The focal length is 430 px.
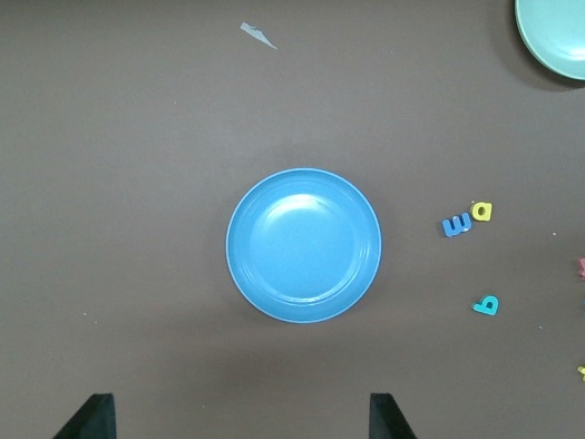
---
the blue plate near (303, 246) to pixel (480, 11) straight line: 15.1 inches.
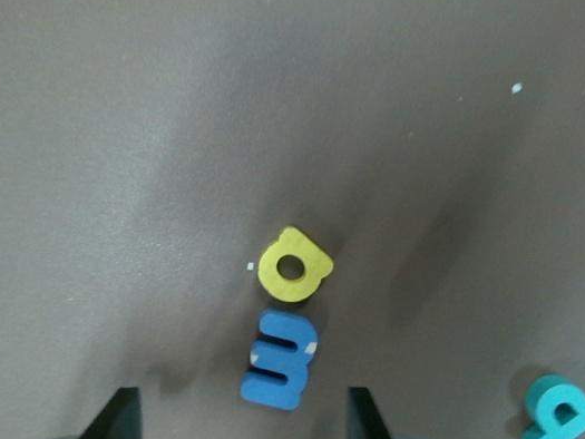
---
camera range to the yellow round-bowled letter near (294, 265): 6.7 inches.
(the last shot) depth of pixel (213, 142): 6.5 inches.
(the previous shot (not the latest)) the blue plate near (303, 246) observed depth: 22.2 inches.
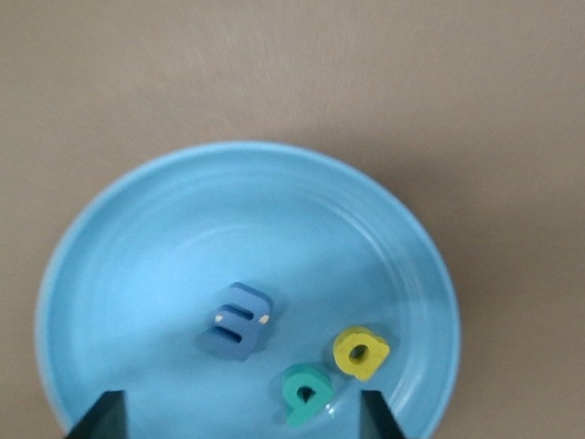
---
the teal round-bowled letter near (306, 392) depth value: 8.8 inches.
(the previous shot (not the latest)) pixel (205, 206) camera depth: 6.6 inches.
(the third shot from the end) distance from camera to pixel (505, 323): 23.5 inches.
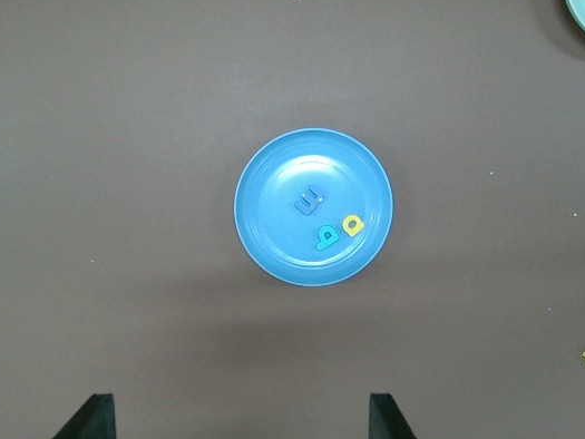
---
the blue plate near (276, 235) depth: 22.1 inches.
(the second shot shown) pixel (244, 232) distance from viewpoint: 6.7 inches.
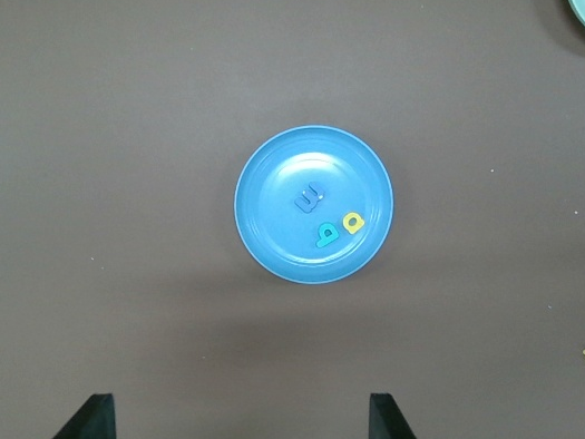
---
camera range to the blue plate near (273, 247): 22.0 inches.
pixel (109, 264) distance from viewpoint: 22.4 inches.
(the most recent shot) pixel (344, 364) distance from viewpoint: 23.2 inches.
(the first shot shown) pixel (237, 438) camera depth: 22.5 inches.
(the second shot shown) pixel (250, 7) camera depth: 6.4 inches.
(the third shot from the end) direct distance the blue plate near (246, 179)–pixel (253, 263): 1.6 inches.
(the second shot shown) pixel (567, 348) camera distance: 7.2 inches.
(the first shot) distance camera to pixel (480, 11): 23.0 inches.
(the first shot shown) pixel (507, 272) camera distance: 23.4 inches.
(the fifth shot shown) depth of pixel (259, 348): 23.0 inches.
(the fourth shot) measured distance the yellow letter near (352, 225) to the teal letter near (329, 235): 1.3 inches.
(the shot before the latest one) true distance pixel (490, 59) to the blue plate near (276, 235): 13.6 inches.
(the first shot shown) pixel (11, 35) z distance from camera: 21.3 inches.
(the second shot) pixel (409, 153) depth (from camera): 6.8 inches.
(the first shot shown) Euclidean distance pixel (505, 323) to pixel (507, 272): 2.8 inches.
